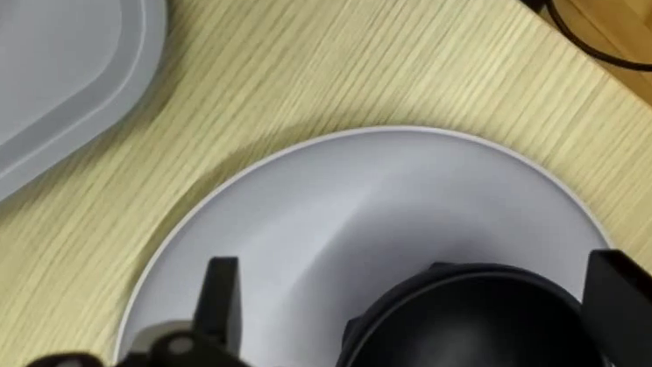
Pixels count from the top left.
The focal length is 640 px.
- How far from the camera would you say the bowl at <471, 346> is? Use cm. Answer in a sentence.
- The camera's distance to the bowl at <471, 346> comes out to 31.9 centimetres.
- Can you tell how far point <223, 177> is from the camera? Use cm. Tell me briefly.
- From the lens, point <223, 177> is about 29.8 centimetres away.
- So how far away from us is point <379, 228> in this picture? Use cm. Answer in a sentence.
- The estimated depth of point <379, 228> from the camera is 31.2 centimetres.
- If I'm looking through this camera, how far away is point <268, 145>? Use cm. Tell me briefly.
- Point <268, 145> has a depth from the camera of 29.9 centimetres.
